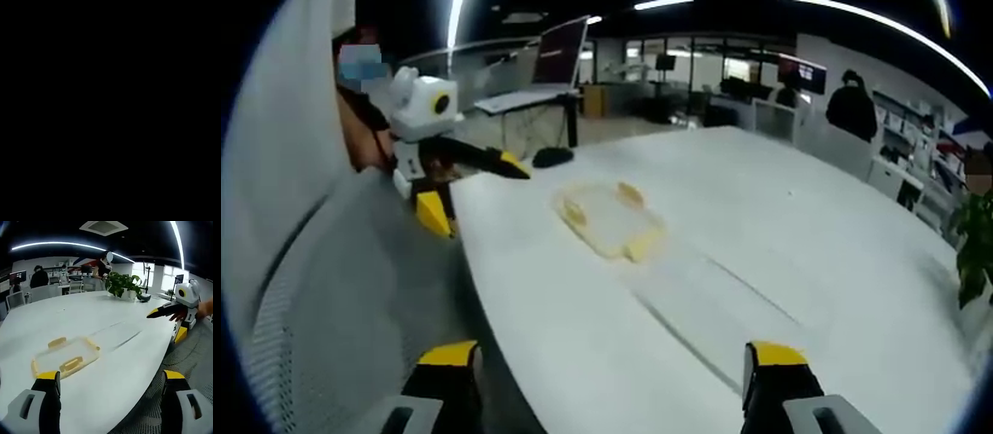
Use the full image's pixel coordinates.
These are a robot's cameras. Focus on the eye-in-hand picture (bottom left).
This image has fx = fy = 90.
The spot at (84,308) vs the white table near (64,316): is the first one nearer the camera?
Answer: no
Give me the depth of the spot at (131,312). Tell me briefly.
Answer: Roughly 59.2cm from the viewpoint.
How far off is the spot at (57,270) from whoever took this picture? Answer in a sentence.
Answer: The camera is 383.3cm from the spot at (57,270).
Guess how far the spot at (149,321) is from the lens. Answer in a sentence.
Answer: The depth is 48.1cm.
